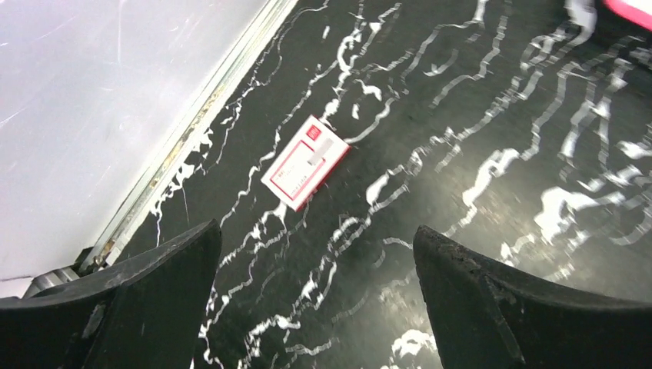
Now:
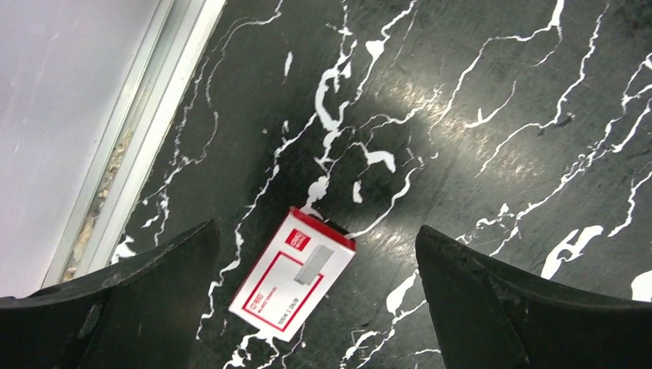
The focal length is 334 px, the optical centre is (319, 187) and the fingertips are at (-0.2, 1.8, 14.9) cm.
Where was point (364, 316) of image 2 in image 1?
[349, 204]
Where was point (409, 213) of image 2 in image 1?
[386, 128]
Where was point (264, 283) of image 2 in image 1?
[287, 162]
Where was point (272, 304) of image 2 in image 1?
[289, 178]
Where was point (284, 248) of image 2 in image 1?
[304, 138]
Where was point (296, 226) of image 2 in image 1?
[314, 123]
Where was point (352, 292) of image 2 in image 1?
[344, 185]
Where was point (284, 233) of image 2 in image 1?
[306, 127]
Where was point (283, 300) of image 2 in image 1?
[297, 175]
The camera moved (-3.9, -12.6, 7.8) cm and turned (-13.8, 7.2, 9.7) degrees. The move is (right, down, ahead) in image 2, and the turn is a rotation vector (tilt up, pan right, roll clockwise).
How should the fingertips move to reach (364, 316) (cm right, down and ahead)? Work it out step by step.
In image 1: (349, 204)
Lens distortion: small
Corrected for the turn = (349, 204) rotated by (13.8, -7.2, -9.7) degrees = (303, 121)
Shift in y = 121 - 316 = -195 px
Pixels from centre = 121 - 187 = -66 px
Depth = (focal length × move down - pixels from centre × move ahead) / shift = (334 × (-12.6) - (-66) × 7.8) / (-195) = (-4208.4 - (-514.8)) / (-195) = -3693.6 / (-195) = 18.9 cm
Right of the camera = (x - centre x) × depth / focal length = (364 - 319) × 18.9 / 334 = 2.5 cm
Down from the camera = (y - centre y) × depth / focal length = (316 - 187) × 18.9 / 334 = 7.3 cm
From the fingertips = (right, down, depth) - fingertips = (2.5, 7.3, 18.9) - (-0.2, 1.8, 14.9) = (2.7, 5.5, 4.0) cm
Between the fingers? no
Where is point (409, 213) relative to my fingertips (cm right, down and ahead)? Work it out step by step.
In image 1: (386, 128)
Lens distortion: small
Corrected for the turn = (386, 128) rotated by (13.8, -7.2, -9.7) degrees = (328, 34)
Shift in y = 34 - 213 = -179 px
Pixels from centre = 34 - 187 = -153 px
Depth = (focal length × move down - pixels from centre × move ahead) / shift = (334 × (-12.6) - (-153) × 7.8) / (-179) = (-4208.4 - (-1193.4)) / (-179) = -3015 / (-179) = 16.8 cm
Right of the camera = (x - centre x) × depth / focal length = (409 - 319) × 16.8 / 334 = 4.5 cm
Down from the camera = (y - centre y) × depth / focal length = (213 - 187) × 16.8 / 334 = 1.3 cm
From the fingertips = (right, down, depth) - fingertips = (4.5, 1.3, 16.8) - (-0.2, 1.8, 14.9) = (4.7, -0.5, 1.9) cm
Between the fingers? no
